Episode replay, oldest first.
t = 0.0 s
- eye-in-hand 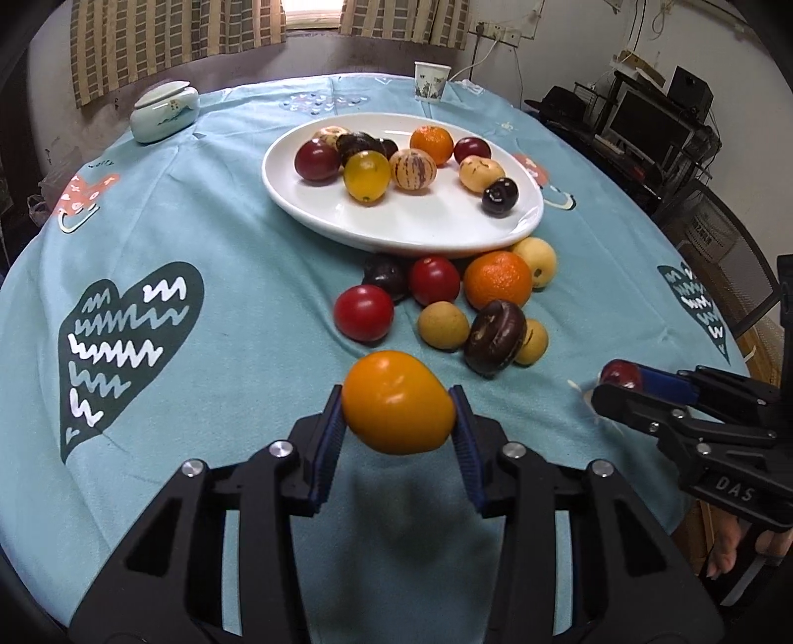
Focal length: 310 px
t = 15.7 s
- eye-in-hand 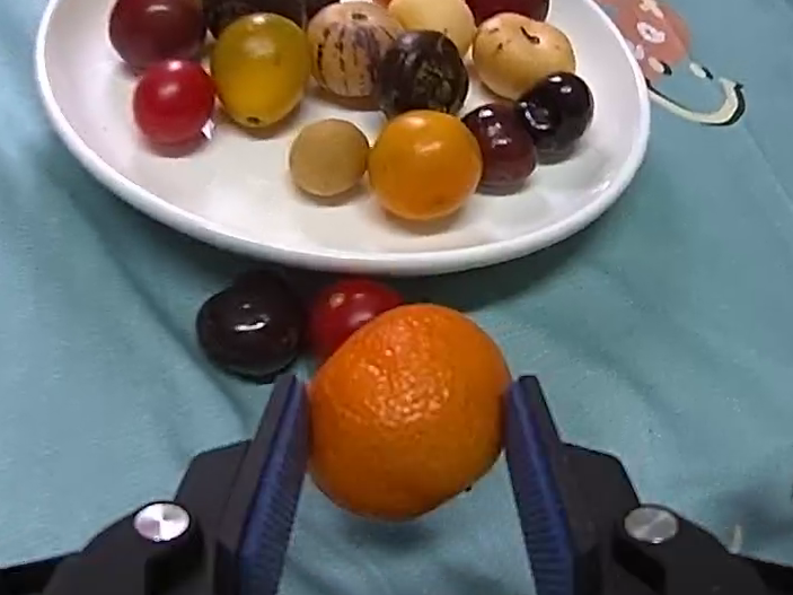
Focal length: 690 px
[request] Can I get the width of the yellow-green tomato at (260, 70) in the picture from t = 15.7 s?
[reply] roughly 3.7 cm
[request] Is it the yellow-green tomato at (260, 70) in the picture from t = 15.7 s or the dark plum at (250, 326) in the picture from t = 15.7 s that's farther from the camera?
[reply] Probably the yellow-green tomato.
